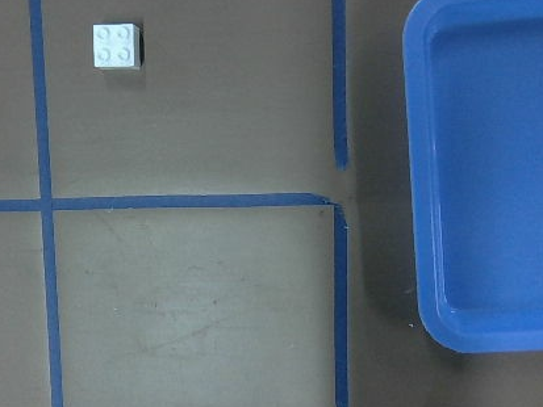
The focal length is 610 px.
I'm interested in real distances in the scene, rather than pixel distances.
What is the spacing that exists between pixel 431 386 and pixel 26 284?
1.130ft

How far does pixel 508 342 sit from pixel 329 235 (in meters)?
0.151

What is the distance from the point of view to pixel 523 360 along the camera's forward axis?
1.609 feet

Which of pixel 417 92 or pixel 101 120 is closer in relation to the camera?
pixel 417 92

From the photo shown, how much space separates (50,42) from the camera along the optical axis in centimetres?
48.2

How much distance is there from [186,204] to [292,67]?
0.137m

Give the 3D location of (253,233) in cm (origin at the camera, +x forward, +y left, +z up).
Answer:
(49.0, 1.5, -2.4)

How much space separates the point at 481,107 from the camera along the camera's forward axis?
469mm

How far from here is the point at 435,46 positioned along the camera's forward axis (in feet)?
1.528

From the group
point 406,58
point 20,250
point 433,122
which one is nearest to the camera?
point 406,58

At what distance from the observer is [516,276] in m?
0.483

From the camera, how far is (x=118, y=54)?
47.2cm

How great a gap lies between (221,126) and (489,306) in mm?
252

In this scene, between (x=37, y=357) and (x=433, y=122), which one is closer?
(x=433, y=122)

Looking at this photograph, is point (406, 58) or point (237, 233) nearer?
point (406, 58)

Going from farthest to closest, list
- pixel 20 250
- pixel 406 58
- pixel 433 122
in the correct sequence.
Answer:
1. pixel 20 250
2. pixel 433 122
3. pixel 406 58

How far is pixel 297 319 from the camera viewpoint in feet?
1.628

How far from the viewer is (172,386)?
508 millimetres

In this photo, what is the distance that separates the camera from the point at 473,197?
0.477m

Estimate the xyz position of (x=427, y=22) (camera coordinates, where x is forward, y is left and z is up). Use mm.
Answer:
(437, -110, 127)

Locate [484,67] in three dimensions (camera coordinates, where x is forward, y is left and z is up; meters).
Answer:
(0.466, -0.158, 0.102)

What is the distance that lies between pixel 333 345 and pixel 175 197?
0.575ft

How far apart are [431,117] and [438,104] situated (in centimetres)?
1.1
